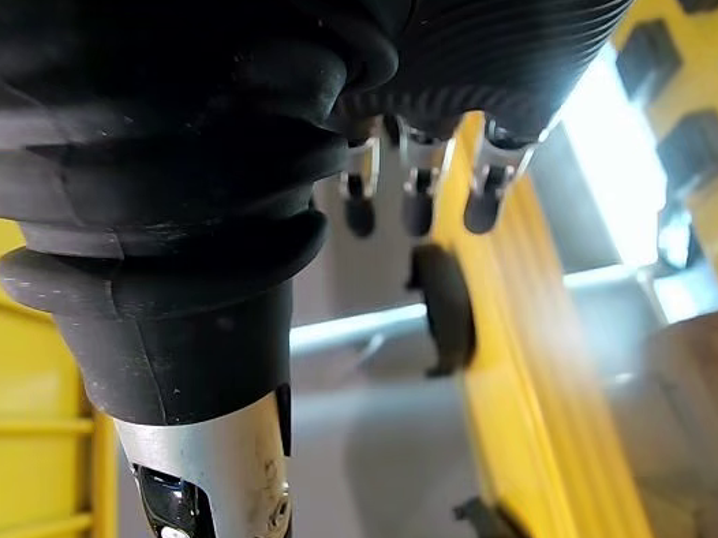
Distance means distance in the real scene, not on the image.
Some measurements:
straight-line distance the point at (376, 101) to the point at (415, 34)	2 cm
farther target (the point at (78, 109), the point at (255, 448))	the point at (255, 448)
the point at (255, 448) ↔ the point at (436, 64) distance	9 cm
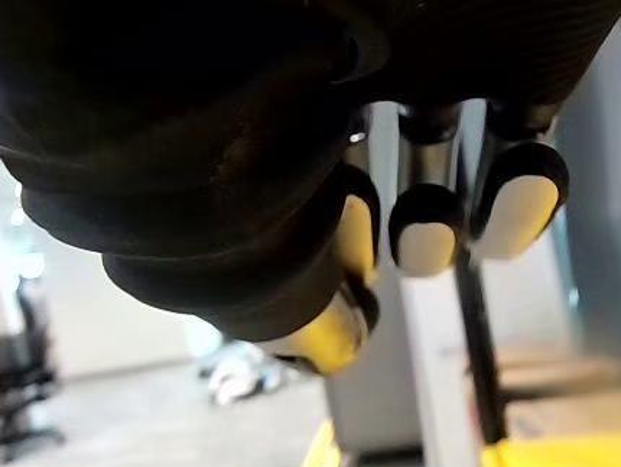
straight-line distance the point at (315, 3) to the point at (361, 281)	6 cm
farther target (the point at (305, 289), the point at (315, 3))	the point at (305, 289)
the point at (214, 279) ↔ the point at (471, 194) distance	7 cm
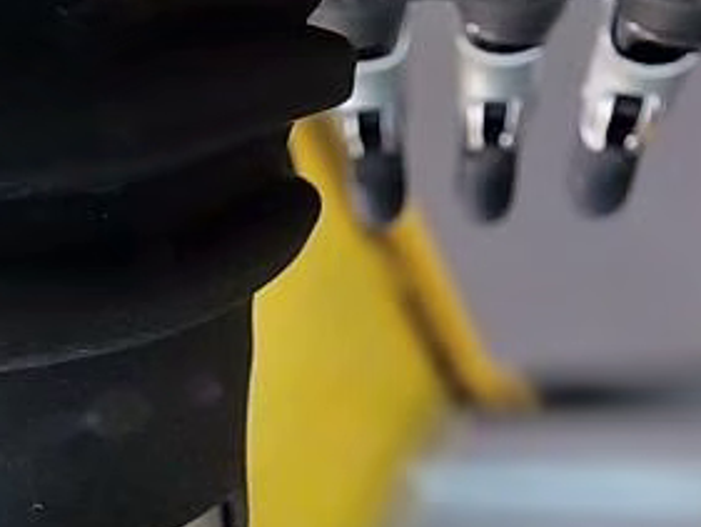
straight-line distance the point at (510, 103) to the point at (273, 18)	11 cm
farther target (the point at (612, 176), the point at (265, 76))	the point at (612, 176)
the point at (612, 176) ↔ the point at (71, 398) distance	14 cm
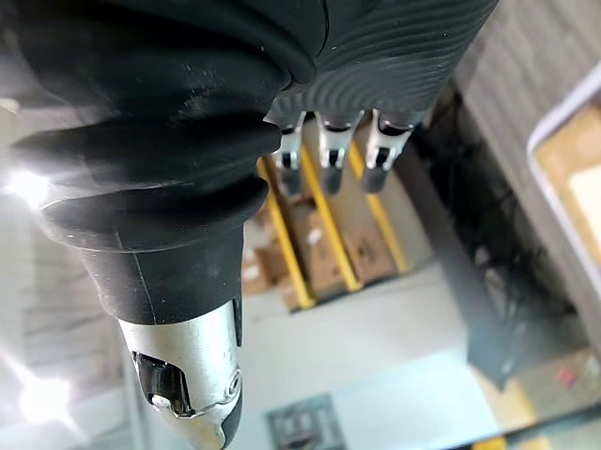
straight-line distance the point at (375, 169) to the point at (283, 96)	12 cm
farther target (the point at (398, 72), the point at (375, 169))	the point at (375, 169)
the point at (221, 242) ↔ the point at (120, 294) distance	3 cm
